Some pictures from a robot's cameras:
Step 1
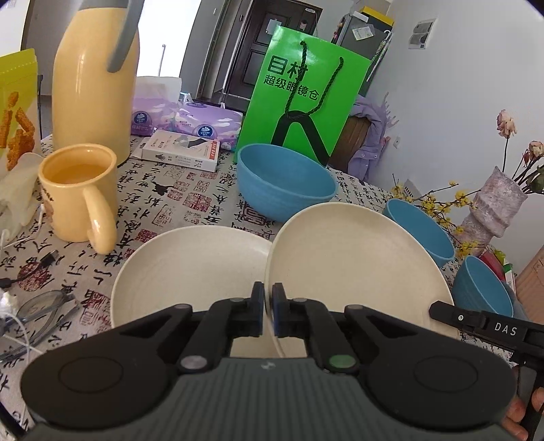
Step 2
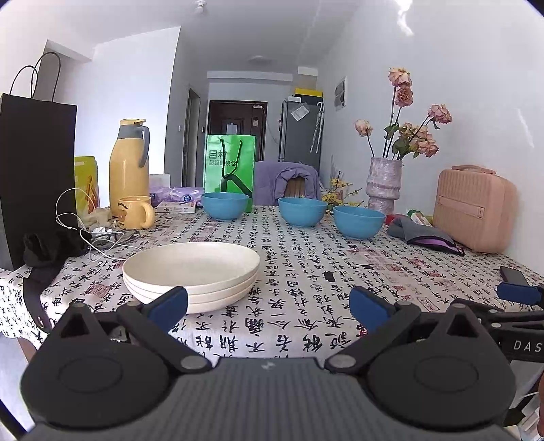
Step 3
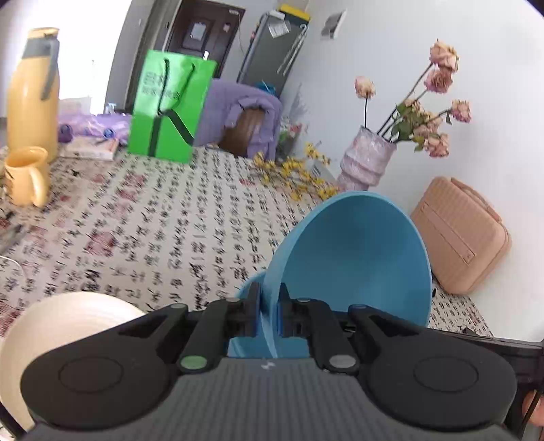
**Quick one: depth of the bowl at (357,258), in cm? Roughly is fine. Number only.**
20

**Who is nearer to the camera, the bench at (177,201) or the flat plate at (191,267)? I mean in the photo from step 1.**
flat plate

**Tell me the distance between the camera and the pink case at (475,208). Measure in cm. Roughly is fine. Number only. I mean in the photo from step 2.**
55

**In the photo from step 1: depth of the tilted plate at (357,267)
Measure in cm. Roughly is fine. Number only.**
22

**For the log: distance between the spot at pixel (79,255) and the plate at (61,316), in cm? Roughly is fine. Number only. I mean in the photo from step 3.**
11

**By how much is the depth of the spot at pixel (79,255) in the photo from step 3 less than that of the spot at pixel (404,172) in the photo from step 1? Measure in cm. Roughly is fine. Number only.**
124

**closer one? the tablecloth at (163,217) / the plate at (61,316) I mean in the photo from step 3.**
plate

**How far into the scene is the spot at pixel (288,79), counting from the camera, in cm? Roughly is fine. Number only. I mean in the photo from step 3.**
260

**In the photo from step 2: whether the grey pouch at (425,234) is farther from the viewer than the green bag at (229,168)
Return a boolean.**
False

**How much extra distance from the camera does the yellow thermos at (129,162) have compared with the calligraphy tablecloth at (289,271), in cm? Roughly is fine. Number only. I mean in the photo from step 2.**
23

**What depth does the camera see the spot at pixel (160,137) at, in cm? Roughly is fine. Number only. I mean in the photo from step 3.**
55

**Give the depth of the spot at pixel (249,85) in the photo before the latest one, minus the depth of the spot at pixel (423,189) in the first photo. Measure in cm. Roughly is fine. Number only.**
319

